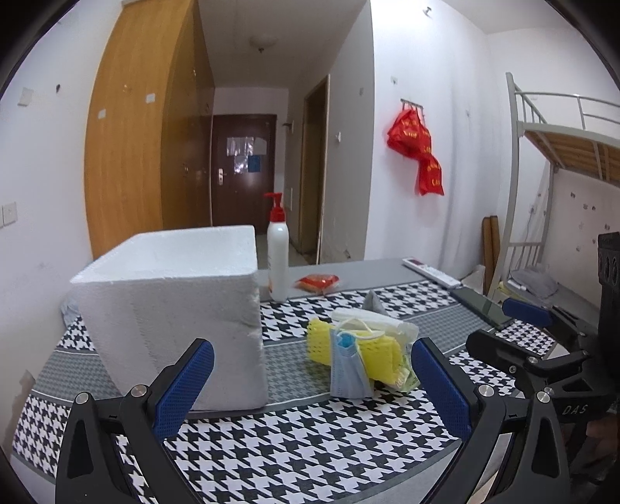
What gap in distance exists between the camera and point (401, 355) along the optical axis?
22.4 cm

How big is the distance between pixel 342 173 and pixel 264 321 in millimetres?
1639

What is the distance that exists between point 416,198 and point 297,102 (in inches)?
94.44

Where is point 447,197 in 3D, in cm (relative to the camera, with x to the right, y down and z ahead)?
(107.5, -56.7, 161.0)

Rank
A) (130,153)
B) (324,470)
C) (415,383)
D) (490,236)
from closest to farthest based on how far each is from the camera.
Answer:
1. (324,470)
2. (415,383)
3. (130,153)
4. (490,236)

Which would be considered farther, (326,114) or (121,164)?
(326,114)

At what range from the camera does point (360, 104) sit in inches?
52.77

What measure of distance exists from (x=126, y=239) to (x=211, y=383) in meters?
1.45

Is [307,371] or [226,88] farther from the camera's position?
[226,88]

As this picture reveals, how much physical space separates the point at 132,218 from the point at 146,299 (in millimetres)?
1402

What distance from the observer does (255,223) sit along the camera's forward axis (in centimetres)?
385.1

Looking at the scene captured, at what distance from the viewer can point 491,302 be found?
42.7 cm

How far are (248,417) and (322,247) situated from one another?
2.13 meters

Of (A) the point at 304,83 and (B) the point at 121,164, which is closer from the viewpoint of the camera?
(B) the point at 121,164

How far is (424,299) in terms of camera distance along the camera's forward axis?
1.542ft

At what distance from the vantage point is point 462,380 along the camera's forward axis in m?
0.07

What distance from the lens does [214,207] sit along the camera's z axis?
11.617 feet

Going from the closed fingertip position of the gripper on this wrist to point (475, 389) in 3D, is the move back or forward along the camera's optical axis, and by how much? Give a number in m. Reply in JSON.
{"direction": "back", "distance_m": 0.067}

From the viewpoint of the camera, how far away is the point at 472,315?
406mm

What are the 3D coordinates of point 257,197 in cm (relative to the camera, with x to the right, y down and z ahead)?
(-88.8, -116.9, 370.7)

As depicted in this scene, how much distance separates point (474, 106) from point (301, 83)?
220.5 cm

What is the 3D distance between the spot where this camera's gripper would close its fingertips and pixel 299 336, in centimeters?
23.6

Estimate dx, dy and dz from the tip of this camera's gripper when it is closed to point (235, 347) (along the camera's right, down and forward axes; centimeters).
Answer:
(-6.4, 3.1, 5.5)

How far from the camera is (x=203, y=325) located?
171mm

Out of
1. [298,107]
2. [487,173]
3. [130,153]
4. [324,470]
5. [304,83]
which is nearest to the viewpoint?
[324,470]

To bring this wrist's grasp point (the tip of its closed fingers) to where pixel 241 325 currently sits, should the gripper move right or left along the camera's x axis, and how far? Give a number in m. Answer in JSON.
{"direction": "left", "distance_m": 0.055}

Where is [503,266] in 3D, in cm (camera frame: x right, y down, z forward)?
(127.9, -1.8, 121.2)
